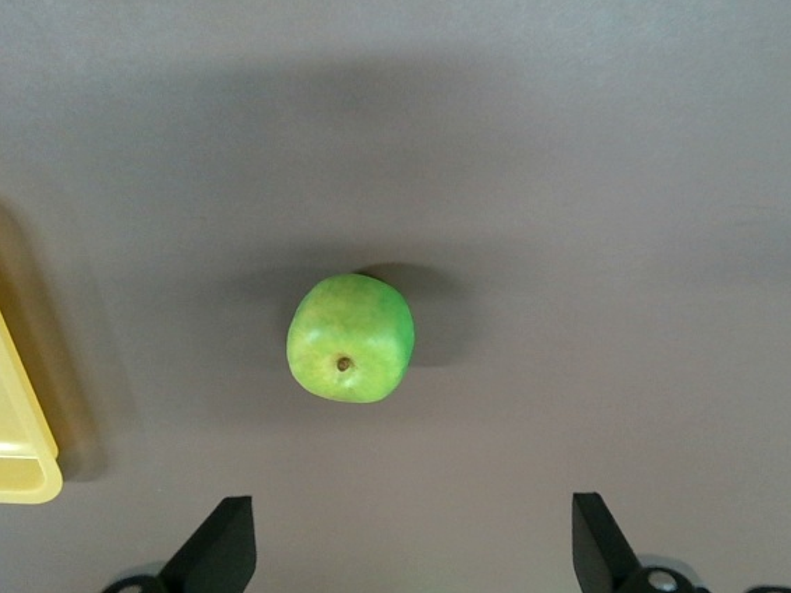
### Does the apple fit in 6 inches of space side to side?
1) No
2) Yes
2

